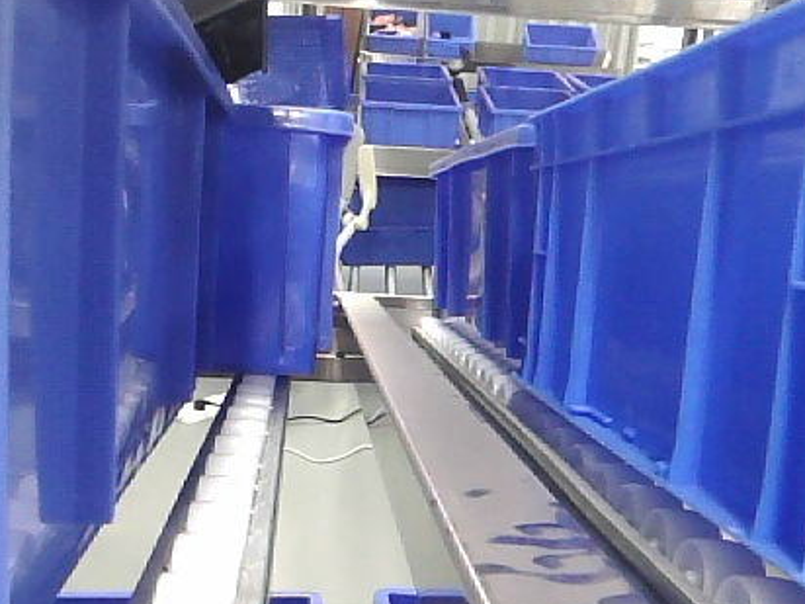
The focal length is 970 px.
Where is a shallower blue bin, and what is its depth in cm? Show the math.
Pixel: (266, 286)
Opposite edges: (264, 372), (283, 109)
Size in pixels = sqrt((283 - 264)^2 + (372 - 109)^2) = 264 px
Actual size ≈ 17.3 cm
Distance = focal length * actual size / size in pixels = 970 * 17.3 / 264 = 63.6 cm
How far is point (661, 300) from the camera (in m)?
0.396
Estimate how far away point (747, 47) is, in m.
0.302
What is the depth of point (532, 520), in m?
0.360
